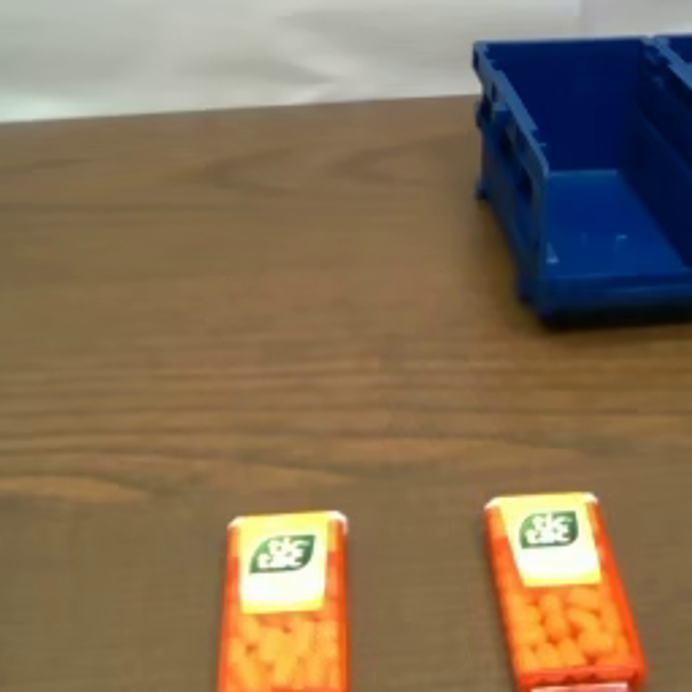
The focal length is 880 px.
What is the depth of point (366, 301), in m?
0.418
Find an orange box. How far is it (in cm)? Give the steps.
Position in the image: (555, 569)
Endpoints: (500, 608), (619, 585)
Apparent size = sqrt((619 - 500)^2 + (608 - 585)^2) = 121 px
True size: about 3.7 cm
Depth = focal length * true size / apparent size = 880 * 3.7 / 121 = 26.9 cm
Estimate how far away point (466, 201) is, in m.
0.498
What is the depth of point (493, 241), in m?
0.460
